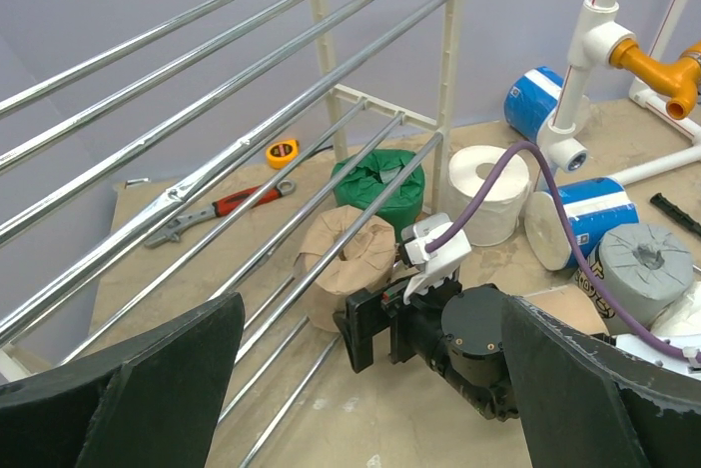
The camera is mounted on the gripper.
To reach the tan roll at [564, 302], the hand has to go right.
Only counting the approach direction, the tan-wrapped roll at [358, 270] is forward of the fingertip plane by 19.5cm.
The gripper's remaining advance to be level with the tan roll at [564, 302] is 17.5cm.
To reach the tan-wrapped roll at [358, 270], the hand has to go left.
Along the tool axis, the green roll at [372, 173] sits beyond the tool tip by 32.6cm.
